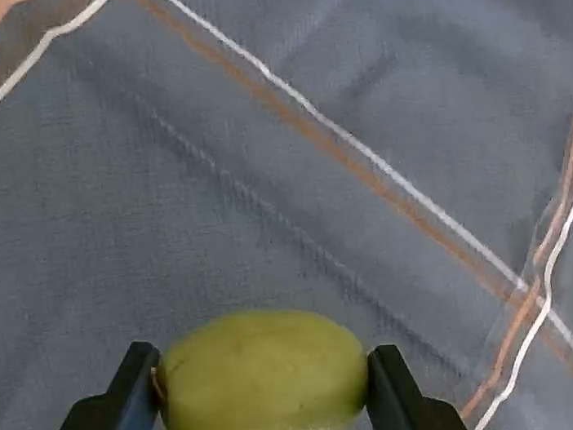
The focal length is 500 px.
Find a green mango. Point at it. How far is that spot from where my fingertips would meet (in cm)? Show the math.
Where the fingertips would meet: pixel (255, 350), depth ~ 13.1 cm
Green mango: pixel (264, 388), depth ~ 10.0 cm
Ahead = object depth - fingertip depth = 10.0 - 13.1 = -3.1 cm
Right of the fingertips ~ 0.2 cm
Down from the fingertips ~ 0.0 cm
Total distance = sqrt(ahead**2 + right**2 + down**2) = sqrt((-3.1)**2 + 0.2**2 + 0.0**2) = 3.1 cm
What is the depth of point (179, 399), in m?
0.102
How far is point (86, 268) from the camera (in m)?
0.140
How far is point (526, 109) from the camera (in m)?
0.194
